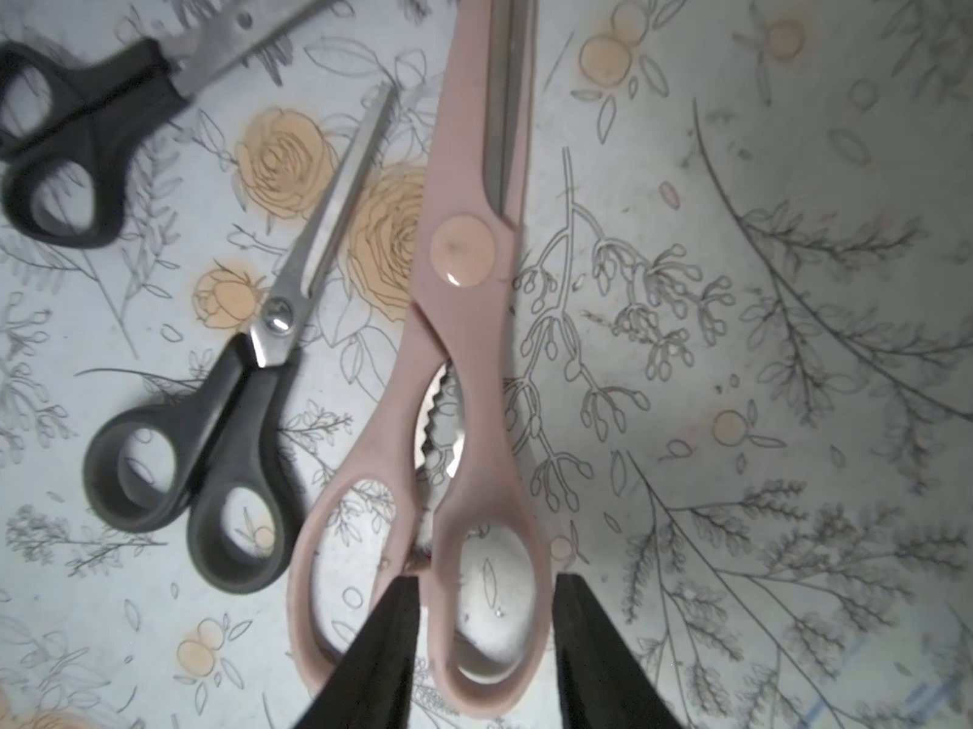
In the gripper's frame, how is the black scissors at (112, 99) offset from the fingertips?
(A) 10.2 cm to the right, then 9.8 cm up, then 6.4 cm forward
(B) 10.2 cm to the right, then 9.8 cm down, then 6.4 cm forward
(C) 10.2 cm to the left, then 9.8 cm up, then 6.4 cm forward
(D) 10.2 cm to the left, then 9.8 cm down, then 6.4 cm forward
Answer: (C)
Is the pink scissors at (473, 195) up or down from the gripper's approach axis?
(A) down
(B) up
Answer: (B)
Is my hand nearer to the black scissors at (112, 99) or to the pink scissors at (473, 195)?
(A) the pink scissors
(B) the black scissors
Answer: (A)
